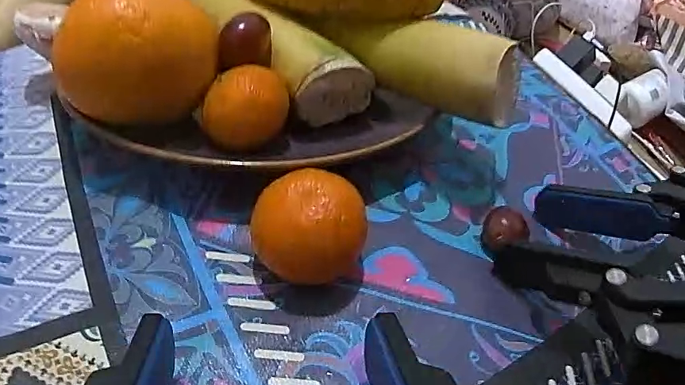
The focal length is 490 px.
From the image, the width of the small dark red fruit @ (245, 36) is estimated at 20 mm.
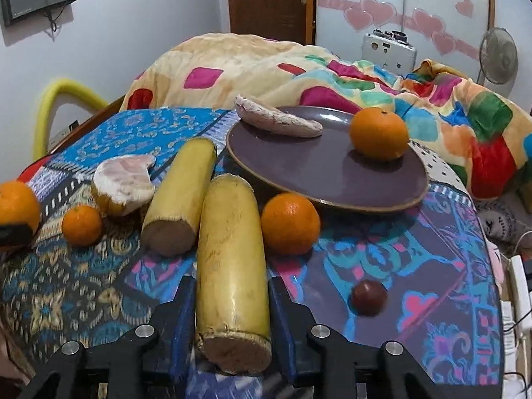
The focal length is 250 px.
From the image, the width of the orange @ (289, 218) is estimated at 34 mm.
